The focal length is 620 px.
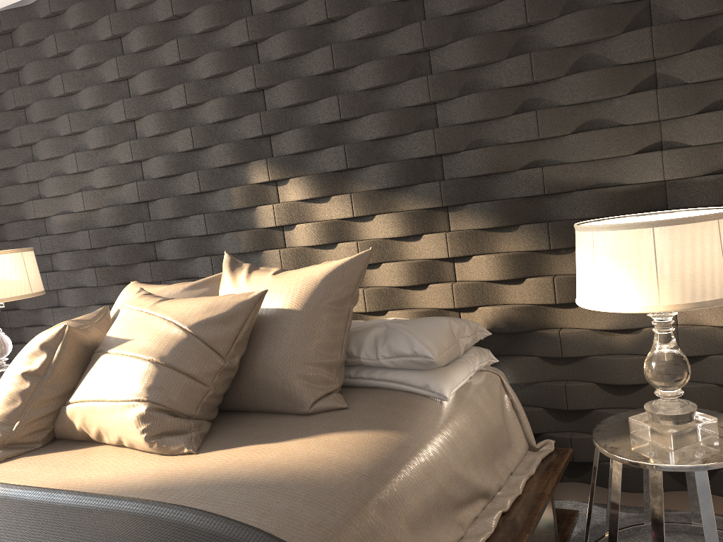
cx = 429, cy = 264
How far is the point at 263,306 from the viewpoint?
199 centimetres

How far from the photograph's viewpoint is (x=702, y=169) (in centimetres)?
202

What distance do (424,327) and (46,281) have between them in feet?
8.05

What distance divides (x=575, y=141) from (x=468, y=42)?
533 millimetres

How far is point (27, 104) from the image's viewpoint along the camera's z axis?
330 centimetres

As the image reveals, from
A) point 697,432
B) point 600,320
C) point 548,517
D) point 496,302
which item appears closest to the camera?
point 697,432

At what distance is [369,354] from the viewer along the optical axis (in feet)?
6.88

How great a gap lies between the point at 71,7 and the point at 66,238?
46.5 inches

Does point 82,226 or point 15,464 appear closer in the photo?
point 15,464

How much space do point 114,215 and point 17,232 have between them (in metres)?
0.79

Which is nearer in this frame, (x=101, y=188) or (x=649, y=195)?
(x=649, y=195)

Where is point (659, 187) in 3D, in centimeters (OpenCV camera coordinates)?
(77, -26, 210)

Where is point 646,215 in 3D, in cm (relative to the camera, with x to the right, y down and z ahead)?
(67, -15, 193)

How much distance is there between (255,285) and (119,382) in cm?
51

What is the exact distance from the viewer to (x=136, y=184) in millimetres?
3033

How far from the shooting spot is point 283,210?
2.70 m

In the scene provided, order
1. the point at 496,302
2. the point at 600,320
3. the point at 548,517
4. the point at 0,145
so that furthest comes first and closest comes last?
the point at 0,145 > the point at 496,302 > the point at 600,320 > the point at 548,517

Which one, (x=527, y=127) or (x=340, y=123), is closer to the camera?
(x=527, y=127)

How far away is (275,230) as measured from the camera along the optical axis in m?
2.77

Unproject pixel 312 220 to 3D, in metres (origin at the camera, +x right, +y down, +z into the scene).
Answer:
(-0.51, -0.19, 2.68)

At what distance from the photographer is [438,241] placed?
2416mm

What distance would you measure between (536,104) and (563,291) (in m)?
0.68

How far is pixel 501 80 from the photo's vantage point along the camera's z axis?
2.25 meters
